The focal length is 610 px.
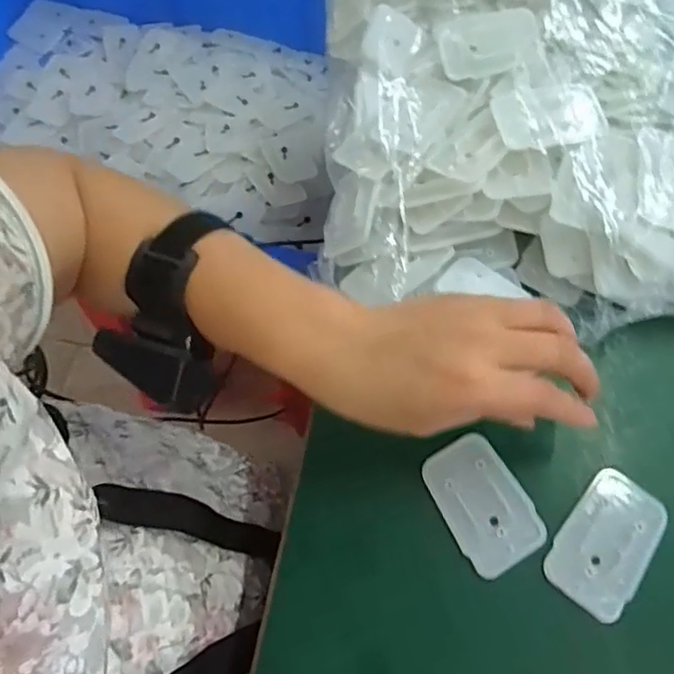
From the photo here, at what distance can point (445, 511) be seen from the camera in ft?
1.111

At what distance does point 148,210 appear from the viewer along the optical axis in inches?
13.06

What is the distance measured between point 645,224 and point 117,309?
296 mm

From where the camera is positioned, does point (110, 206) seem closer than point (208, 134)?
Yes

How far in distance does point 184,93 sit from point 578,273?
0.523 metres

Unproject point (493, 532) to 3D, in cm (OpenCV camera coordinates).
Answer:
(8.6, 10.7, 33.2)

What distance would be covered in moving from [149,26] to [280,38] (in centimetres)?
16.9

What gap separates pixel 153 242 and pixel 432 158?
17.4 cm

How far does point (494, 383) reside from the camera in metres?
0.270

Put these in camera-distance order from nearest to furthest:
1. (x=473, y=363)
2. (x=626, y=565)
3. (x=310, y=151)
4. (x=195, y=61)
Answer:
(x=473, y=363), (x=626, y=565), (x=310, y=151), (x=195, y=61)

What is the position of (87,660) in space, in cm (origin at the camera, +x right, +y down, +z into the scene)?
(-8.7, 11.4, 23.3)

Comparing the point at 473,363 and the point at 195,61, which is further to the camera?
the point at 195,61

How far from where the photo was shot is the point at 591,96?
1.199 ft

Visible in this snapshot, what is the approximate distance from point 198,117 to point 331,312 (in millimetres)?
468

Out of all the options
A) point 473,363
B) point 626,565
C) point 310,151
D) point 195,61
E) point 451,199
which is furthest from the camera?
point 195,61

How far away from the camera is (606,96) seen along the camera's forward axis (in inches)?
14.37

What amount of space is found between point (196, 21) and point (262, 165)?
0.930ft

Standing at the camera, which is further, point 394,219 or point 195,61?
point 195,61

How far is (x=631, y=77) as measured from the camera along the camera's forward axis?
36.4 centimetres

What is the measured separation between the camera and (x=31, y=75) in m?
0.725

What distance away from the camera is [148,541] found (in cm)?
37.0

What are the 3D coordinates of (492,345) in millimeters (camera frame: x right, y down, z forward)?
(73, 4, 275)

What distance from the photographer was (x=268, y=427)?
2.050ft
